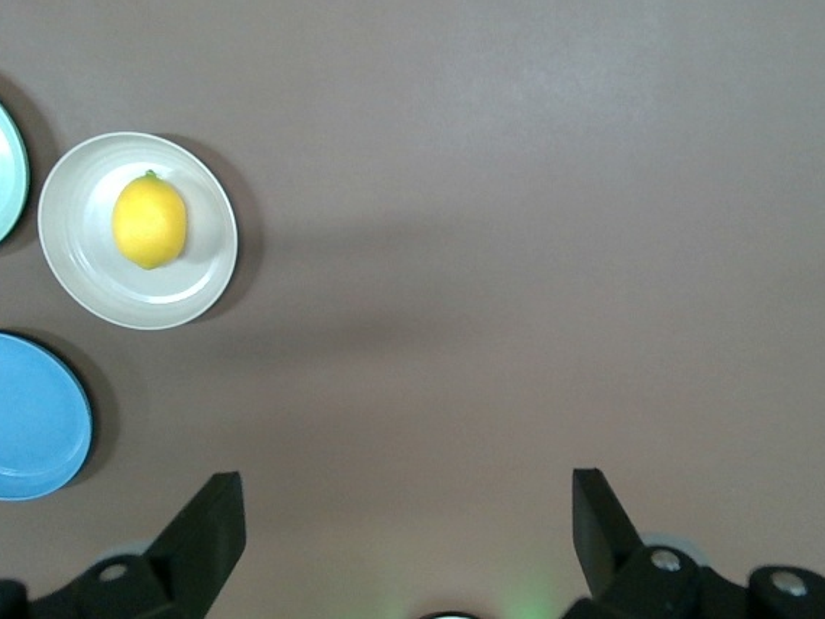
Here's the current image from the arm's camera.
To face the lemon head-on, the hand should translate 0.257 m left and 0.074 m up.
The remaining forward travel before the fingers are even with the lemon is 0.356 m.
